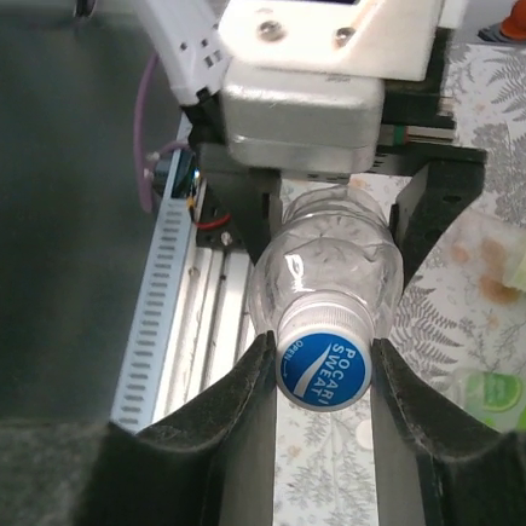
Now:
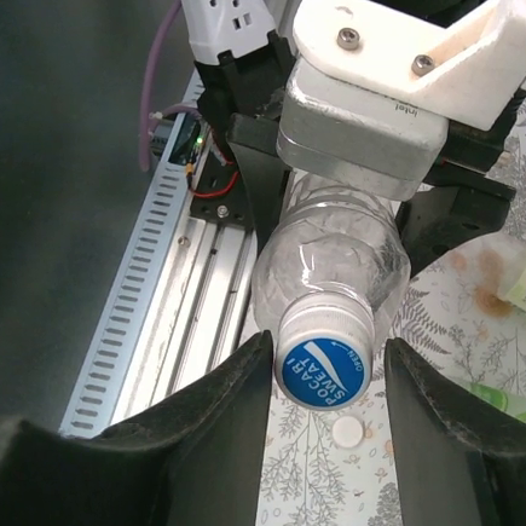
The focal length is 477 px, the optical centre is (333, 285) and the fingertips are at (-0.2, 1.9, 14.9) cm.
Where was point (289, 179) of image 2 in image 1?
[271, 203]
